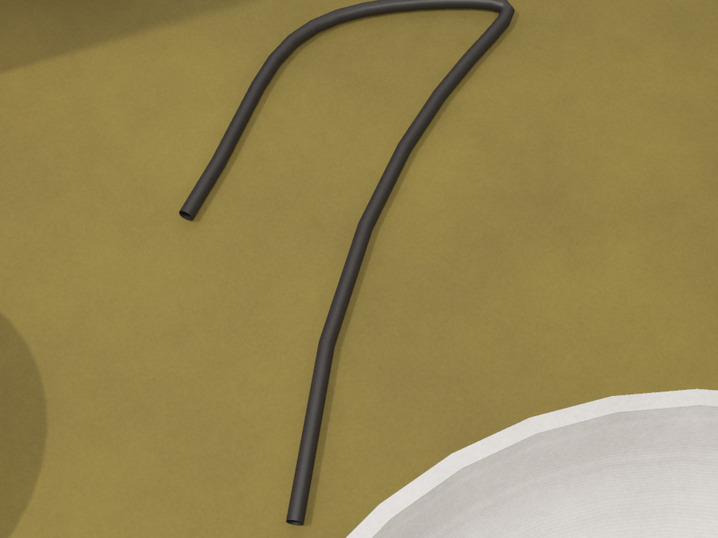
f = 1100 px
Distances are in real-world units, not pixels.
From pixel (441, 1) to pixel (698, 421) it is 149 mm.
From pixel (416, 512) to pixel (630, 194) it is 122 mm.
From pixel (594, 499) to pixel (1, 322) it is 140 mm.
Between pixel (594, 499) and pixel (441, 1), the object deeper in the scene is pixel (441, 1).
